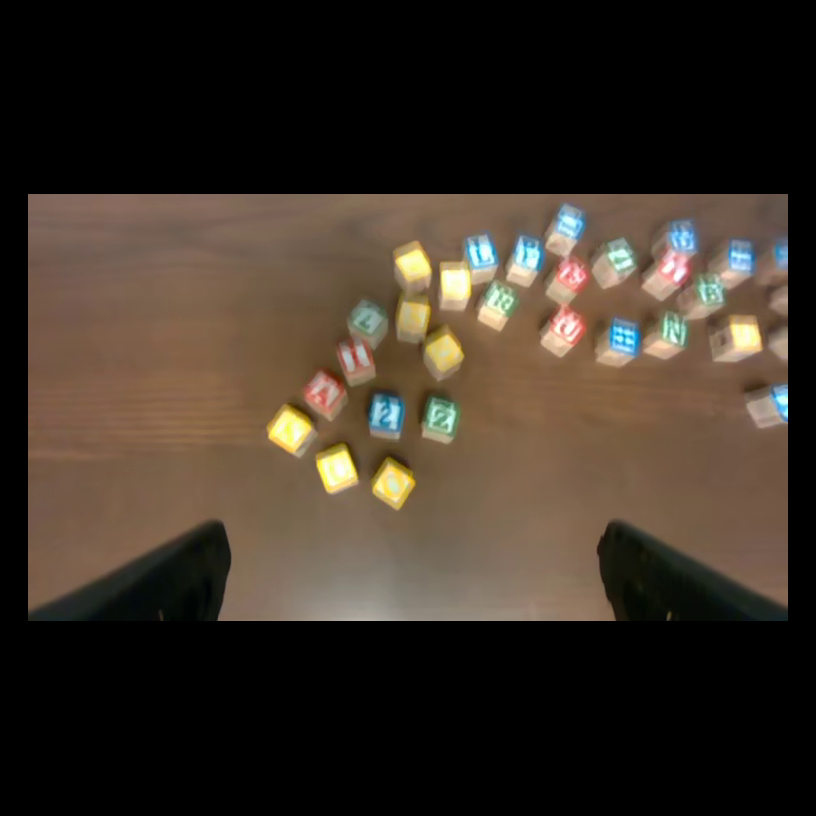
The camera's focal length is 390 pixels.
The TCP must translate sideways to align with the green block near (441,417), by 0.029 metres right.
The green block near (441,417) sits 0.366 metres from the camera.
